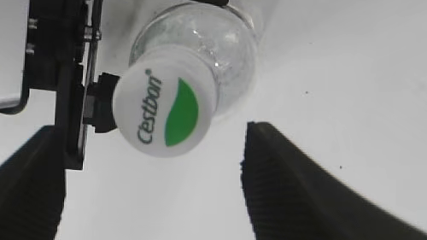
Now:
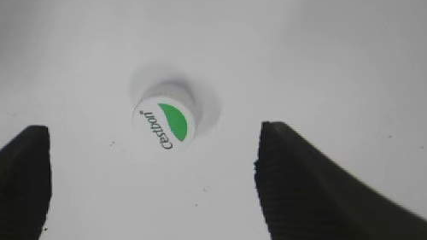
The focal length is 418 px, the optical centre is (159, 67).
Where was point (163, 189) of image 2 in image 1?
out of view
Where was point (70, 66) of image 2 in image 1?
[399, 28]
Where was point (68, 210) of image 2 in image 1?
[363, 156]
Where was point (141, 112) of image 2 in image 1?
out of view
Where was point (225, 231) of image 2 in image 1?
out of view
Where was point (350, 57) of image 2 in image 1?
out of view
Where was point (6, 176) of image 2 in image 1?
on the gripper
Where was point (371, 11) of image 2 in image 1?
out of view
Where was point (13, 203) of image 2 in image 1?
on the gripper
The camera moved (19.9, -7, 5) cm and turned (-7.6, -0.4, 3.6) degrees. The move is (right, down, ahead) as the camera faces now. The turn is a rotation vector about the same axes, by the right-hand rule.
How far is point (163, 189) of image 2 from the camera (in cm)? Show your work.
In image 1: out of view, so can't triangulate
Estimated depth ≈ 22.7 cm
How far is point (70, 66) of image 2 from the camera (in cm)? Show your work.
In image 1: (399, 28)
Lens distortion: small
Without the rotation = (399, 28) rotated by (7.6, 0.4, -3.6) degrees = (404, -45)
Shift in x = 404 - 70 = 334 px
Pixels from centre = 404 - 159 = 245 px
Depth = (focal length × move right - pixels from centre × move ahead) / shift = (418 × 19.9 - 245 × 5) / 334 = (8318.2 - 1225) / 334 = 7093.2 / 334 = 21.2 cm
